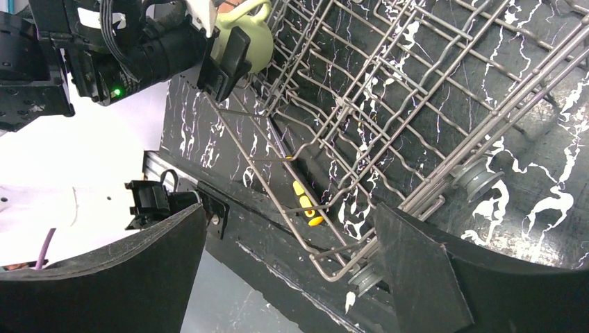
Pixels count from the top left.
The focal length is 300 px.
Which way is the screwdriver from the gripper, left or right?
Right.

How deep is the pale yellow-green mug relative to the fingertips, in the gripper's pointing direction?
34.4 centimetres.

Follow the gripper's pointing line: does it get within 3.4 centimetres of the pale yellow-green mug? (Y/N)
N.

After going 5.8 centimetres forward, am I still short of the screwdriver? (Y/N)
Y.

